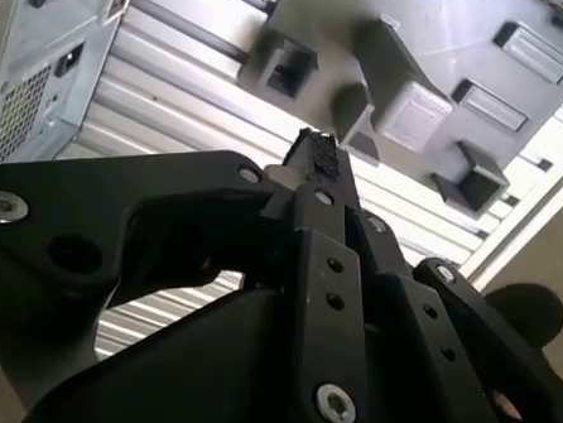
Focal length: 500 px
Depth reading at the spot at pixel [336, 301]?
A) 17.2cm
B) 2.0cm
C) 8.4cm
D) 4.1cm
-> C
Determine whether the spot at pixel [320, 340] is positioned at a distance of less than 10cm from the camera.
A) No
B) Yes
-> B
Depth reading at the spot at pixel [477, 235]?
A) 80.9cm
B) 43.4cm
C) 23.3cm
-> B
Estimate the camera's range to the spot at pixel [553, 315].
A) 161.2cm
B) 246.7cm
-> A
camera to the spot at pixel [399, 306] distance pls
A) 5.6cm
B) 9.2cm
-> B
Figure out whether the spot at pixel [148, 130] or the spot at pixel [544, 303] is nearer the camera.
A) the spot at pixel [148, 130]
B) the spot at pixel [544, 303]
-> A
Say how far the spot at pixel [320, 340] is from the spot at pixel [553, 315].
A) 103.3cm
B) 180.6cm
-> B
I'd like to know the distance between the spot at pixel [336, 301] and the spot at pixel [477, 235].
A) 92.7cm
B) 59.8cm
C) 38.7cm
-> C
